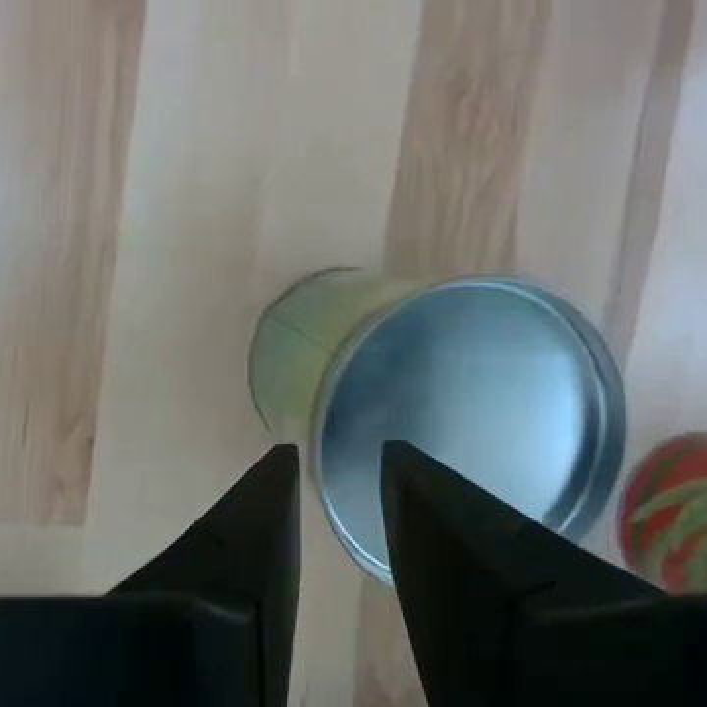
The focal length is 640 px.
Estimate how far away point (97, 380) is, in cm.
20.3
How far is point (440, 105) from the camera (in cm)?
21.4
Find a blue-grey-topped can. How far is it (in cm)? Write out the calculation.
Location: (460, 366)
Edges: (295, 439), (615, 369)
Size in pixels = √((615 - 295)² + (439 - 369)²) = 328 px
True size ≈ 7.3 cm
Distance from the camera = focal length × true size / size in pixels = 640 × 7.3 / 328 = 14.2 cm
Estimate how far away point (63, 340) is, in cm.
19.9
